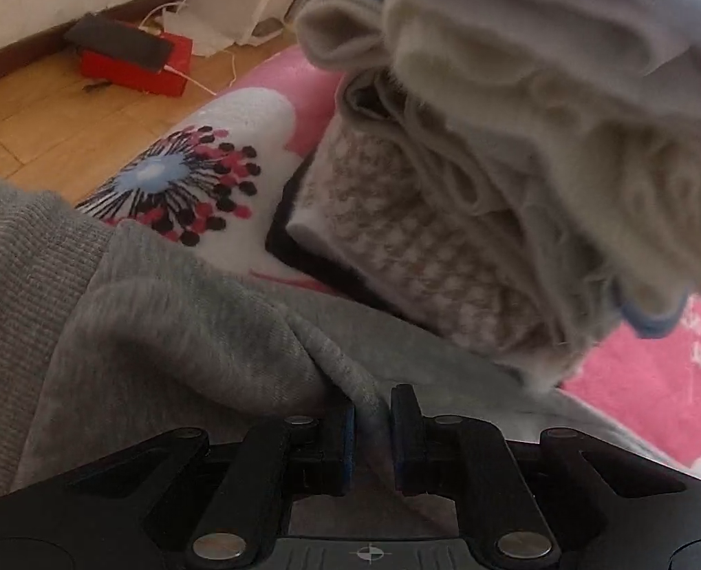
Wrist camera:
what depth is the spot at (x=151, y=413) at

Roughly 4.8 inches.

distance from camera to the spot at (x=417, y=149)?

Roughly 8.6 inches.

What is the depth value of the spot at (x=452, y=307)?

Roughly 9.9 inches.

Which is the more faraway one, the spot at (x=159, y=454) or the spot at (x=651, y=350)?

The spot at (x=651, y=350).

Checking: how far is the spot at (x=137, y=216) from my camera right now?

Roughly 9.5 inches.

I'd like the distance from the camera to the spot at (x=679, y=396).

Roughly 16.4 inches.

